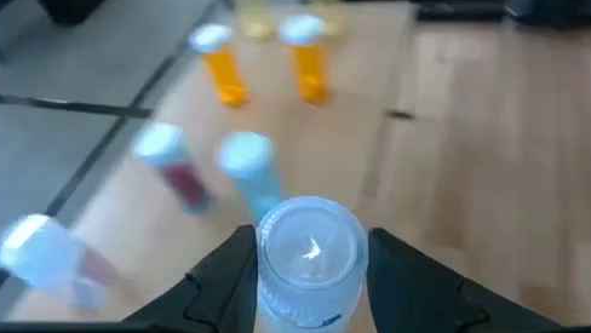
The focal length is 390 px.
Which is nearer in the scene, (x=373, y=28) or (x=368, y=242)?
(x=368, y=242)

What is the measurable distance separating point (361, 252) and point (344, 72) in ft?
0.816

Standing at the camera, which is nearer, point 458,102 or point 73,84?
point 458,102

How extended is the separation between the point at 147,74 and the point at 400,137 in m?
2.057

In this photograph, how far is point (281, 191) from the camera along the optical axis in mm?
240

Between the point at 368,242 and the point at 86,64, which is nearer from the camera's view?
the point at 368,242

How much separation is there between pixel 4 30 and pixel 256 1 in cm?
360.0

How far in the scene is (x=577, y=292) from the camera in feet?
1.051

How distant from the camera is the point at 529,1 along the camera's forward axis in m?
0.543

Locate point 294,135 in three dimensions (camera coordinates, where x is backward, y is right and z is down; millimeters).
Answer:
(-293, -1, -23)

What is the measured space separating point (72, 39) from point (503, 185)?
3066mm

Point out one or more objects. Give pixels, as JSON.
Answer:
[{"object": "clear white-capped bottle", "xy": [305, 269]}]

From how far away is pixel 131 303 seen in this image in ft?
0.748

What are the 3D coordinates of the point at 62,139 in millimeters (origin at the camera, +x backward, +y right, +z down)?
(-1975, -1201, -137)

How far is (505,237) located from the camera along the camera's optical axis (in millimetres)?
361

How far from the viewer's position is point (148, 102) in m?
2.030

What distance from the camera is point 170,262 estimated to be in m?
0.241

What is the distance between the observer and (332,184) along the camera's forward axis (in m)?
0.257
